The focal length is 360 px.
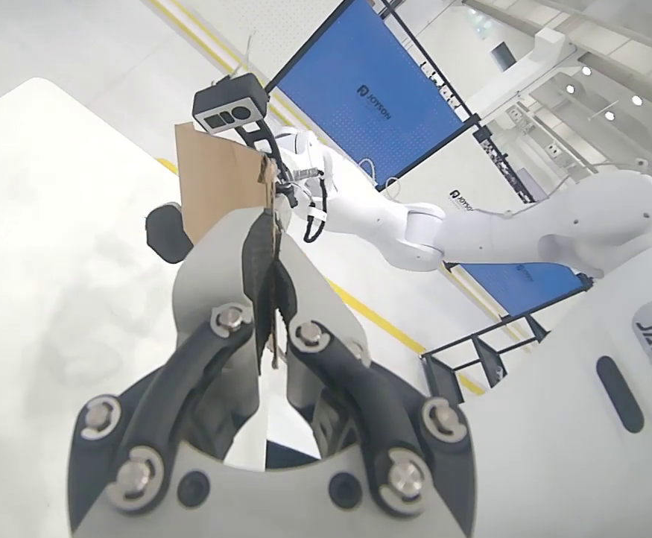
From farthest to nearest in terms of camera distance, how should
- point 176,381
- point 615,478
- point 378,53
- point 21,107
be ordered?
point 378,53
point 21,107
point 615,478
point 176,381

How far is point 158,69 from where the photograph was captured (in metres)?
1.936

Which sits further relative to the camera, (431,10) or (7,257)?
(431,10)

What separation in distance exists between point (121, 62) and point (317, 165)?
1933 mm

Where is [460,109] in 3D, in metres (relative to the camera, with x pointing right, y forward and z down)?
(1.291, 3.459, -1.526)

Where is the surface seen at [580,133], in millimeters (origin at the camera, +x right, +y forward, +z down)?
(3425, 4995, -1815)

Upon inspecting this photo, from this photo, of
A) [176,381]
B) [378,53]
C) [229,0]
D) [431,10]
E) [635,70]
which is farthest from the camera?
[431,10]

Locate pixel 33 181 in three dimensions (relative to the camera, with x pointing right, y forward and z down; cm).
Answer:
(-41.4, 43.6, -12.2)

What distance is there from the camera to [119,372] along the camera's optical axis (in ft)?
1.404

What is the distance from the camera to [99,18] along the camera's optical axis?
1.720 metres

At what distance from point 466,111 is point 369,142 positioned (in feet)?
2.784

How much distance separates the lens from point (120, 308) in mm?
468

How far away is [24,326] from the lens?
1.184 ft

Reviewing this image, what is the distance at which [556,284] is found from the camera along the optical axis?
14.434ft

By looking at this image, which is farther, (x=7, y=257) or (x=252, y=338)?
(x=7, y=257)

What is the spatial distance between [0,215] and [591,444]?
69.0 centimetres

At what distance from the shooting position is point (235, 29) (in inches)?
101.98

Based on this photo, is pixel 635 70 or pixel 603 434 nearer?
pixel 603 434

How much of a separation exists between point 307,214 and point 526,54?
6418 millimetres

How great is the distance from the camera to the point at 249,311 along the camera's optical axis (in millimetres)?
93

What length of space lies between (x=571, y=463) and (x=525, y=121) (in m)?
5.806

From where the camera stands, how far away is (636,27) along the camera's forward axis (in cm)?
400.5

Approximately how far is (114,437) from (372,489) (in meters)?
0.048
